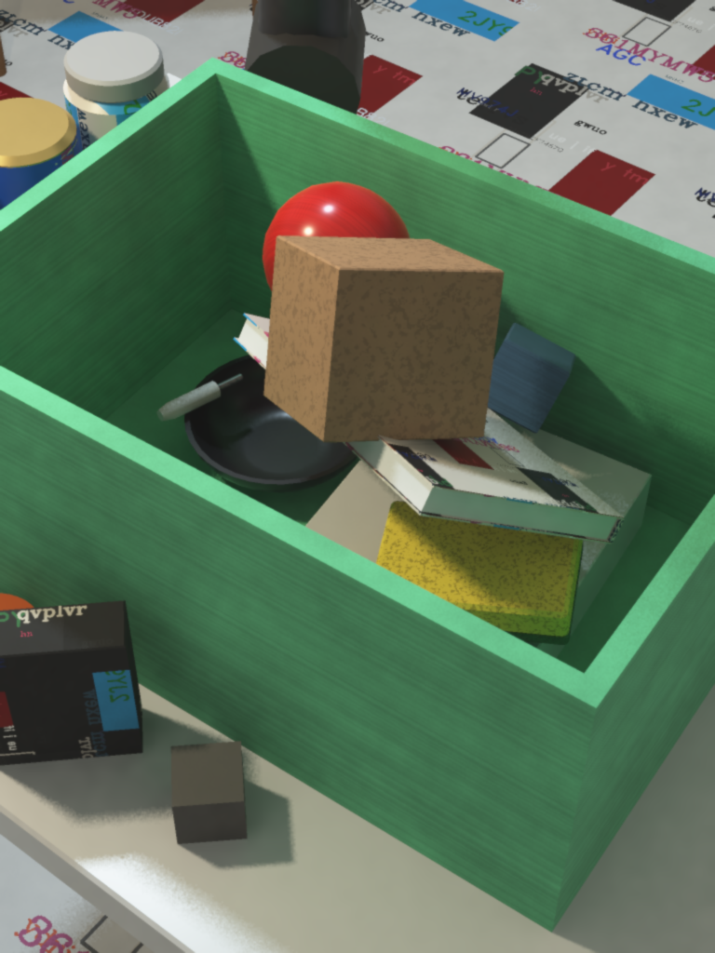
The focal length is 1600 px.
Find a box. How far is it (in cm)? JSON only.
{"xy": [382, 338], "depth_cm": 68.0}
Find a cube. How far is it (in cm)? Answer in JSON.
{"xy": [528, 377], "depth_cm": 80.5}
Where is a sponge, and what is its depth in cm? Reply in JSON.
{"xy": [488, 570], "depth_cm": 74.5}
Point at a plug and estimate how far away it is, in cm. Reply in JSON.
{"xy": [195, 398], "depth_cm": 87.4}
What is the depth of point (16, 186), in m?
0.90
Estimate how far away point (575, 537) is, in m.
0.72
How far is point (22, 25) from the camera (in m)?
2.35
